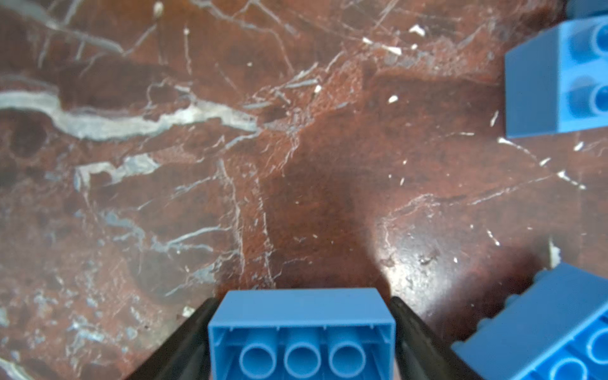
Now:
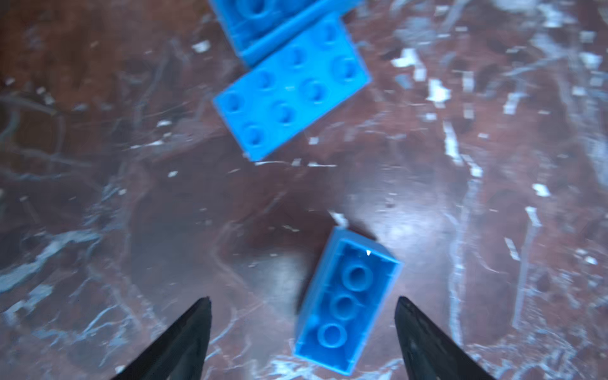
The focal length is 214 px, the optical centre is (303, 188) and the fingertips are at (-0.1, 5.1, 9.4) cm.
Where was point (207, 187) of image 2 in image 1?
[425, 137]
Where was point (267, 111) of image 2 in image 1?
out of view
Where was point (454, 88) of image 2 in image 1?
out of view
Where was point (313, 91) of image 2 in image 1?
out of view
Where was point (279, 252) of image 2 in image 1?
[463, 260]
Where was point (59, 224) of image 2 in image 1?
[212, 89]
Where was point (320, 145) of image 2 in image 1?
[583, 156]
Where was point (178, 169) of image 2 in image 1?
[404, 97]
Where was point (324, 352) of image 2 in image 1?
out of view
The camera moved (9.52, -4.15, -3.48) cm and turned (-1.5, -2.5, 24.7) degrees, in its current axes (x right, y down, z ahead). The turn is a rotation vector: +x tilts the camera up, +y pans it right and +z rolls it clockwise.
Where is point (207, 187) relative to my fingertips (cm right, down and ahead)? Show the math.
Match in image 1: (425, 137)
Lens distortion: small
Corrected for the turn = (425, 137) rotated by (1.5, 2.5, -24.7) degrees = (404, 80)
Shift in x = 404 - 207 = 197 px
Pixels from centre = 404 - 303 = 101 px
Depth = (focal length * move right - pixels from centre * move ahead) / shift = (214 * 9.52 - 101 * (-3.48)) / 197 = (2037.28 - (-351.48)) / 197 = 2388.76 / 197 = 12.1 cm
Right of the camera = (x - centre x) * depth / focal length = (207 - 303) * 12.1 / 214 = -5.4 cm
Down from the camera = (y - centre y) * depth / focal length = (187 - 188) * 12.1 / 214 = -0.1 cm
From the fingertips = (right, down, depth) - fingertips = (-5.4, -0.1, 12.1) - (-0.1, 5.1, 9.4) = (-5.3, -5.2, 2.7) cm
Between the fingers? no
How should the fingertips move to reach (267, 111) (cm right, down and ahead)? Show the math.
Match in image 1: out of view, so can't triangulate
Depth by eye: about 9.6 cm
Right of the camera: about -1.6 cm
Down from the camera: about -3.3 cm
From the fingertips = (right, down, depth) - fingertips = (-1.6, -3.3, 9.6) - (-0.1, 5.1, 9.4) = (-1.5, -8.4, 0.2) cm
Between the fingers? no
